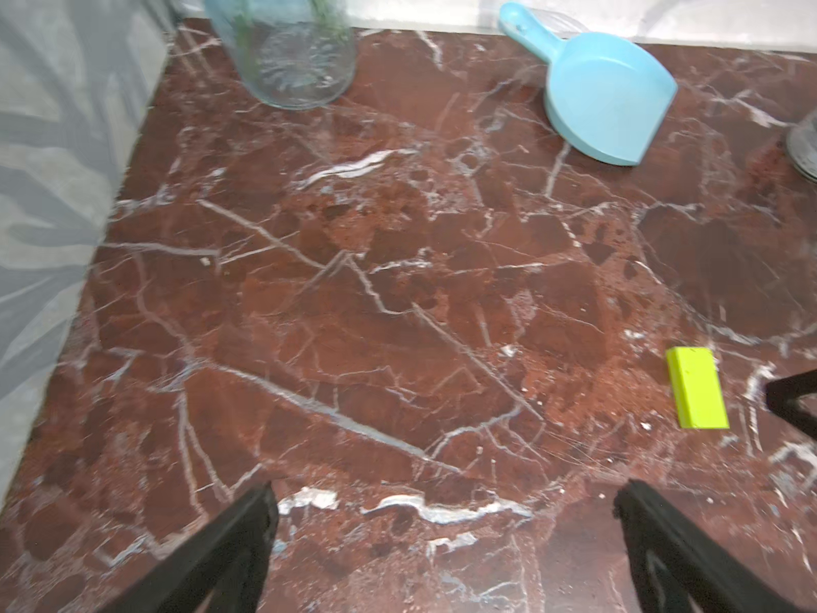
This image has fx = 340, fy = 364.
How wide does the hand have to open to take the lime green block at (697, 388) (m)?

About 0.035 m

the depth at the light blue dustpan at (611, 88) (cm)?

About 38.7 cm

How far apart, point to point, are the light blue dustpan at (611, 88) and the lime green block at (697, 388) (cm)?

About 31.3 cm

